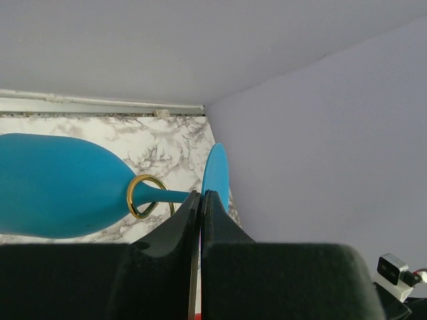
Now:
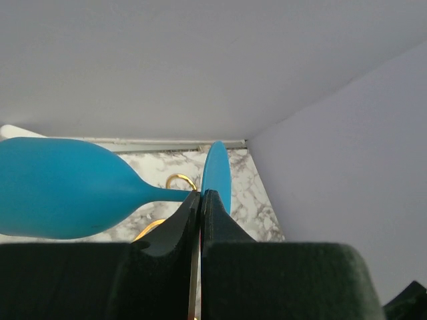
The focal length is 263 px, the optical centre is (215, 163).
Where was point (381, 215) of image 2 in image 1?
[332, 196]
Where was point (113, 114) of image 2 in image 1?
[48, 61]
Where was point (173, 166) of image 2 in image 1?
[126, 134]
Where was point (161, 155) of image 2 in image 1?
[110, 119]
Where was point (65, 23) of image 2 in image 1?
out of view
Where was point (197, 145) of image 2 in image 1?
[153, 109]
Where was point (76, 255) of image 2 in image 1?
on the gripper
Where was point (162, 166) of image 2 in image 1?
[112, 134]
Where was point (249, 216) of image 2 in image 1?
hidden
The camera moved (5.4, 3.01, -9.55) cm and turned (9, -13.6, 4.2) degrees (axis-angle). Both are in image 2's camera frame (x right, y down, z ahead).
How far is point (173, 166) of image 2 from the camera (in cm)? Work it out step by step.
In image 1: (126, 134)
Lens distortion: small
Corrected for the turn = (126, 134) rotated by (-9, 13.6, -4.2) degrees = (191, 180)
Parallax in x = 191 - 173 = 18 px
Pixels from centre = 191 - 215 = -24 px
Depth = (focal length × move right - pixels from centre × move ahead) / parallax = (263 × 5.4 - (-24) × (-9.55)) / 18 = (1420.2 - 229.2) / 18 = 1191 / 18 = 66.2 cm
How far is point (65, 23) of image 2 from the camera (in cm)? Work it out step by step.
In image 1: out of view, so can't triangulate
Estimated depth ≈ 27.5 cm
